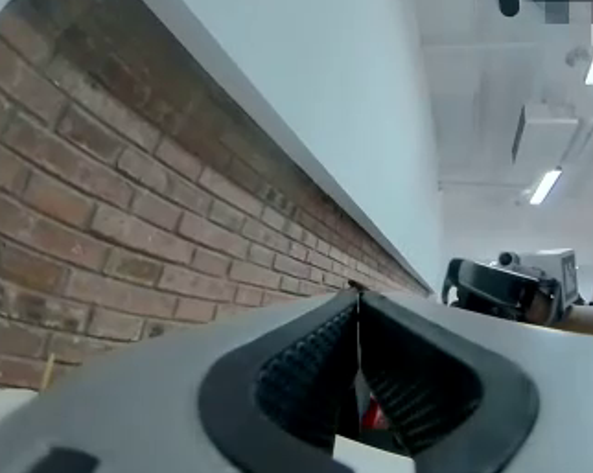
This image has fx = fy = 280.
The surface at x=503, y=172 is at a depth of 10.9 feet.
The surface at x=396, y=81 is at a depth of 4.4 feet.
From the viewpoint of this photo, the surface at x=380, y=236 is 4.8 feet away.
Along the camera's viewing axis, the surface at x=553, y=80 is 5.4 feet out.
Between the surface at x=380, y=236 and the surface at x=244, y=243, the distance is 2.9 feet.
Between the surface at x=507, y=177 and the surface at x=330, y=100, the one lying at greater depth is the surface at x=507, y=177.
Seen from the camera, the surface at x=244, y=243 lies at a depth of 2.6 feet.
